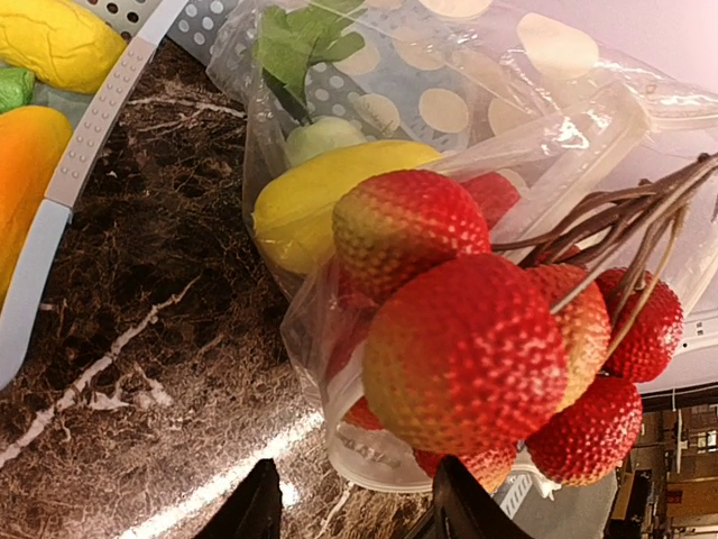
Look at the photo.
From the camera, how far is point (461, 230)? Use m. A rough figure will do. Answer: 0.08
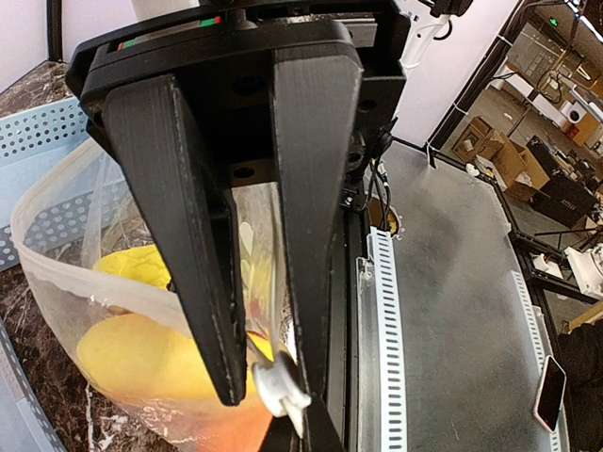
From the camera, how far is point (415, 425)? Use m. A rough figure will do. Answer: 0.33
